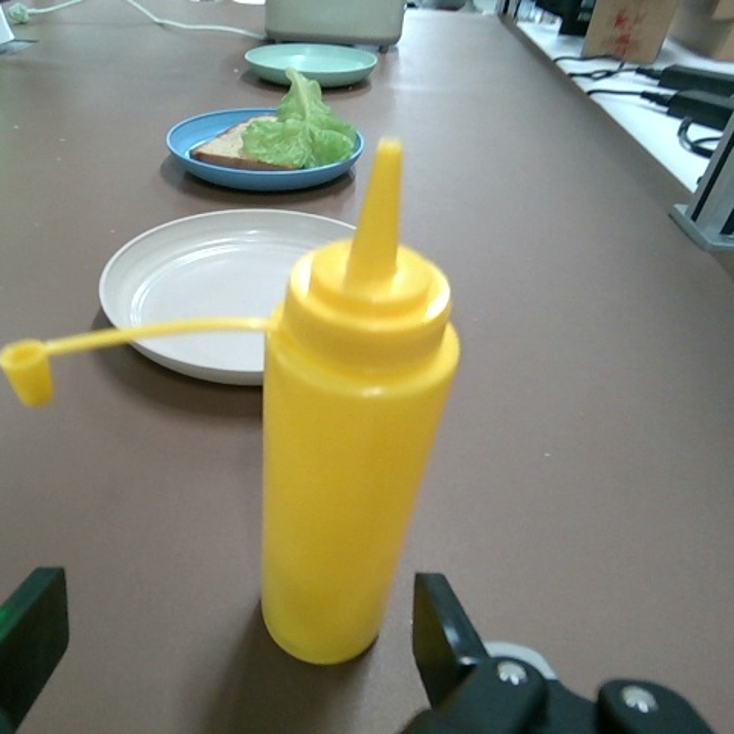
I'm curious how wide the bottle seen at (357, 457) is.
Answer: 44 millimetres.
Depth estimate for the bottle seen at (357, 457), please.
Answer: 140 millimetres.
